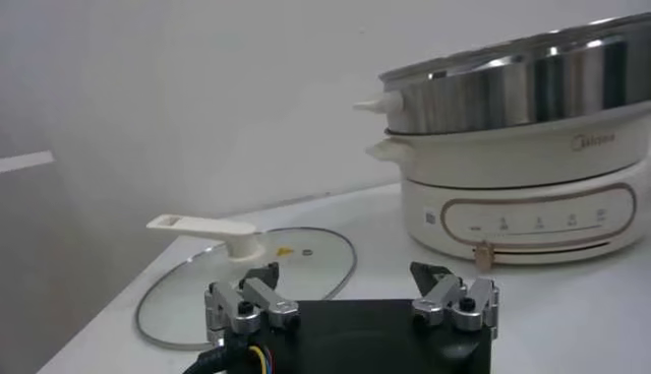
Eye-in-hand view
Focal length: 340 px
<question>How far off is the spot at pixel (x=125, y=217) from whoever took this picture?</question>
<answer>Approx. 30 in.</answer>
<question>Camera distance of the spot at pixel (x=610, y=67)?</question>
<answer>Approx. 11 in.</answer>
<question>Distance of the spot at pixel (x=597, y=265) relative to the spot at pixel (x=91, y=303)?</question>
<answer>Approx. 40 in.</answer>
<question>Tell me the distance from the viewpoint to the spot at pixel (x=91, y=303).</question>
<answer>Approx. 33 in.</answer>
